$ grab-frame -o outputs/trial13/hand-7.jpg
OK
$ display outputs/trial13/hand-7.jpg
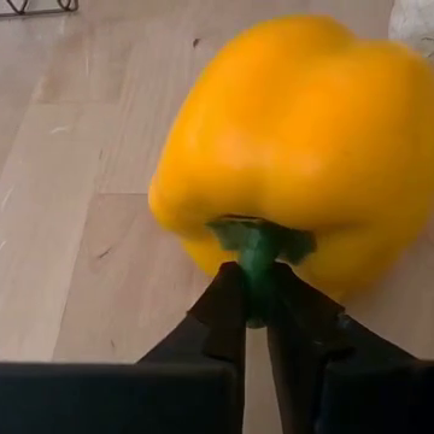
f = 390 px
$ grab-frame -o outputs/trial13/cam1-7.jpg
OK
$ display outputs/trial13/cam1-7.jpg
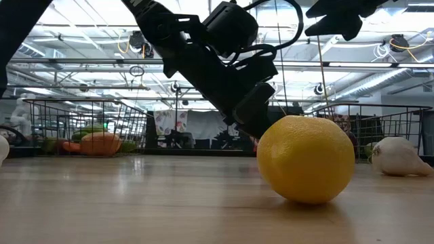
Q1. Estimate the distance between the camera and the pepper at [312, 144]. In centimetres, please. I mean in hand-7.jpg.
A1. 8.1

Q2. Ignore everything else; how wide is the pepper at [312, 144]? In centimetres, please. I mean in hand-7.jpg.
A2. 8.1

